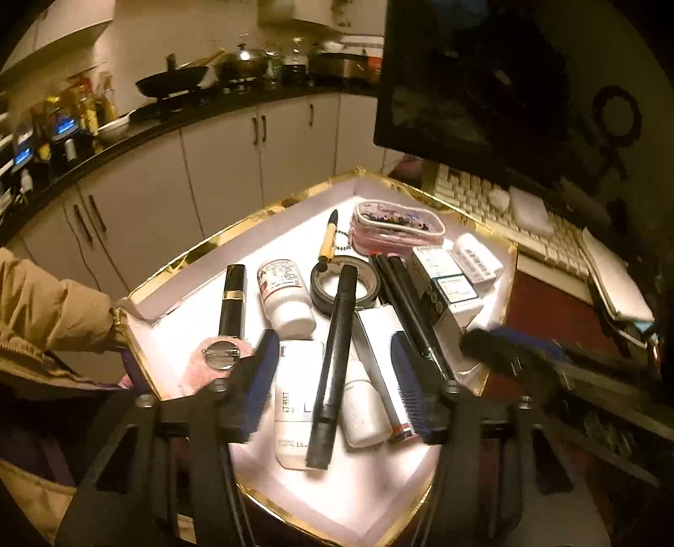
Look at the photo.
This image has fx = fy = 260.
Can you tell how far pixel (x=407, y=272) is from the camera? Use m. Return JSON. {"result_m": 0.227}
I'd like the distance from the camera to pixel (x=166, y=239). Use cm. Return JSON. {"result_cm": 78.1}
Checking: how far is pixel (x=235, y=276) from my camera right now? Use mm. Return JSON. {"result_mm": 198}
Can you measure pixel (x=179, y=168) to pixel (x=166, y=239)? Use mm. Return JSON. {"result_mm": 256}
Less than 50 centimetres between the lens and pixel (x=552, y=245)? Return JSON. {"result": true}
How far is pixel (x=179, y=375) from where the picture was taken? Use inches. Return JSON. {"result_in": 6.0}
